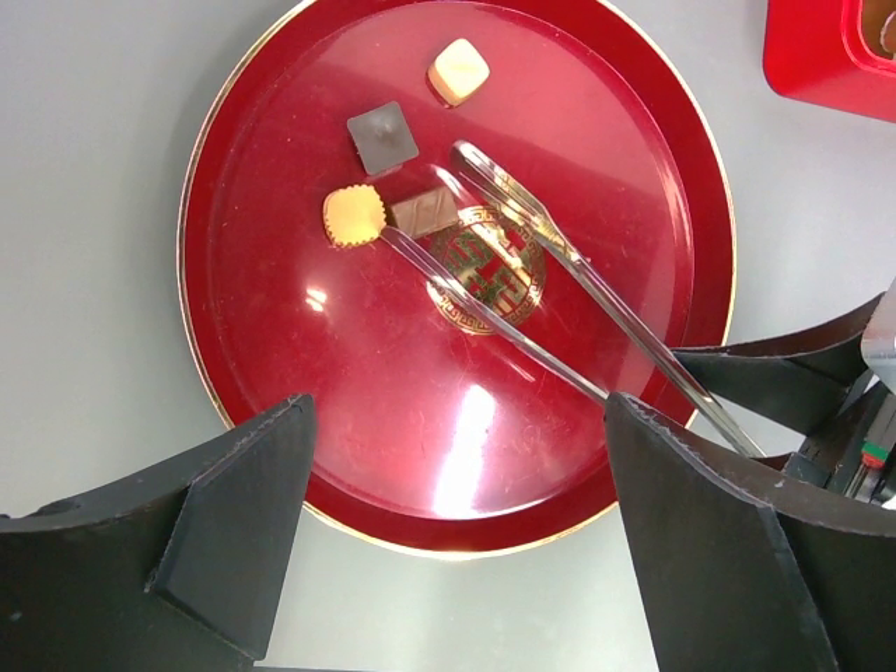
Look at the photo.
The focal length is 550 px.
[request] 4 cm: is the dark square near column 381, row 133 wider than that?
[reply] no
